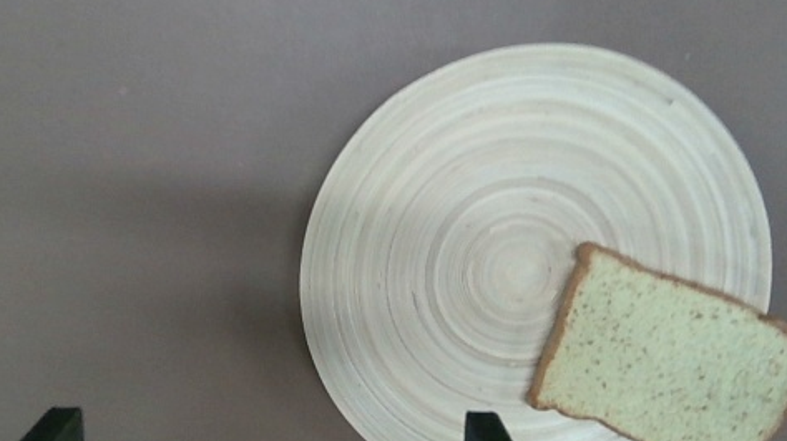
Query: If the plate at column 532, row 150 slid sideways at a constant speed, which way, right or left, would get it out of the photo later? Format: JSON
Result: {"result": "left"}
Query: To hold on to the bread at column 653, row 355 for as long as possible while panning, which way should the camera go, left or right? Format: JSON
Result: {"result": "right"}
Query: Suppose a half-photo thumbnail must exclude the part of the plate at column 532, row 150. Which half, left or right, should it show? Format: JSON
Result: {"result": "left"}
